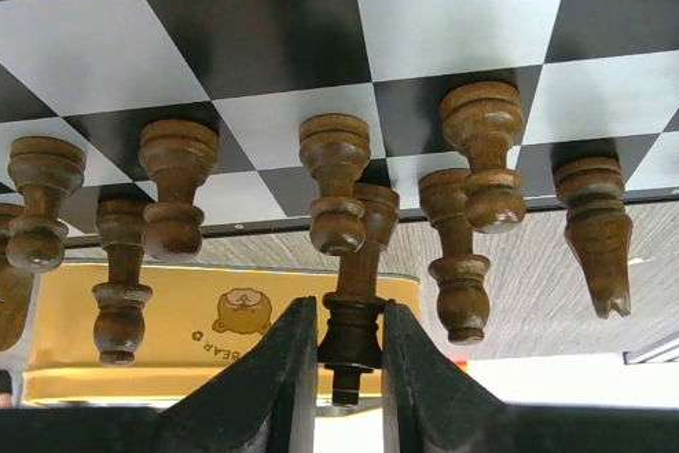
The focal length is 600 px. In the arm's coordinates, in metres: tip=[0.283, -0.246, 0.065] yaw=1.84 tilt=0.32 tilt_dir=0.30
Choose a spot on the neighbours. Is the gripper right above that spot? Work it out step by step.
Neighbours: at (461, 273)
Spot straight below the gripper: (342, 187)
Gap right in the picture ≈ 0.028 m
Gap up in the picture ≈ 0.011 m (as if seen from straight overhead; perspective puts the point's pixel below the landing spot)
Picture right, in the arm's axes = (cos(yaw), sin(yaw)) = (cos(1.84), sin(1.84)) = (-0.266, 0.964)
Picture up, in the arm's axes = (-sin(yaw), cos(yaw)) = (-0.964, -0.266)
Move = gap right × picture right + gap up × picture up = 0.028 × (-0.266, 0.964) + 0.011 × (-0.964, -0.266) = (-0.018, 0.024) m
New position = tip + move = (0.283, -0.246) + (-0.018, 0.024) = (0.265, -0.222) m
Distance to move = √((-0.018)² + 0.024²) = 0.030 m
Lined up (within 0.02 m)? 0.030 ≥ 0.02, so no
